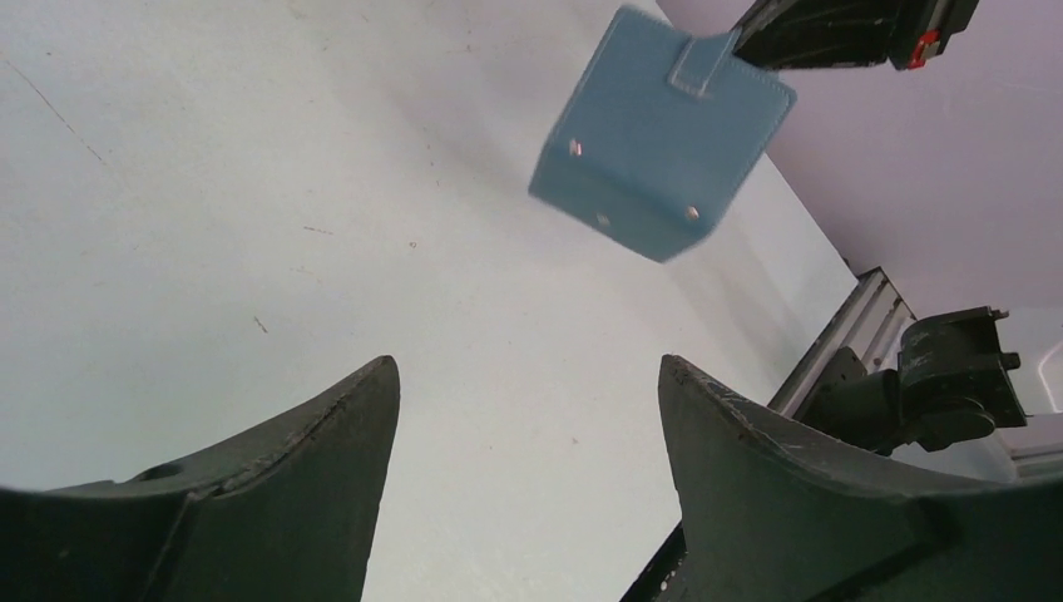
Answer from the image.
1. How wide is the dark-blue card holder, for grasping purposes (centimetres)? No need to be exact. Return JSON.
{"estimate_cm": 10}
2. Please report the distance between the lens and the dark-blue card holder. (Unit: centimetres) No need to be exact. Return JSON.
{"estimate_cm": 28}
